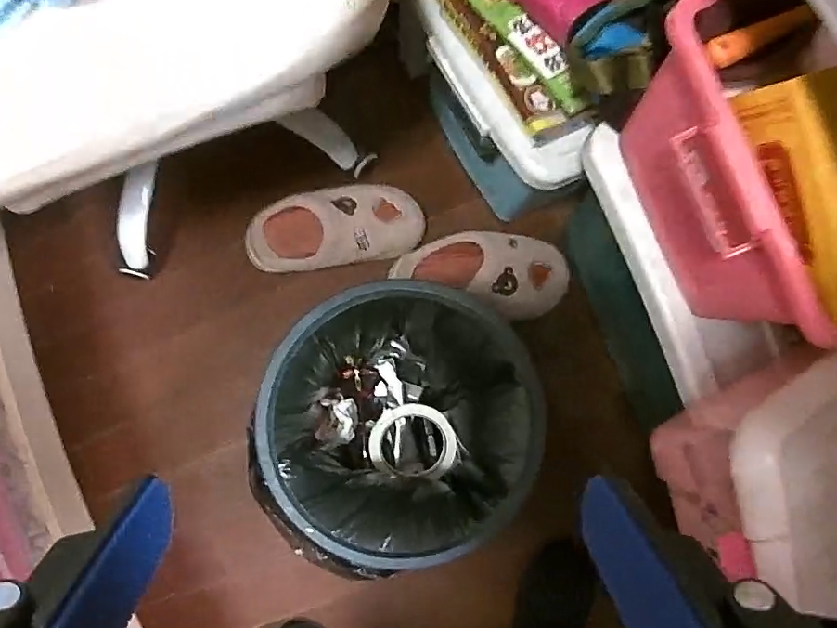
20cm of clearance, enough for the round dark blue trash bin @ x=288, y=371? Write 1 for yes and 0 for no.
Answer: 0
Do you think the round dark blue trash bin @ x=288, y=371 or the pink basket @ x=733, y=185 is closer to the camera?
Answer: The pink basket.
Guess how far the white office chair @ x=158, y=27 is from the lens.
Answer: About 383mm.
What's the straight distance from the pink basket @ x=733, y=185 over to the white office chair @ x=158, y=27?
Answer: About 431mm.
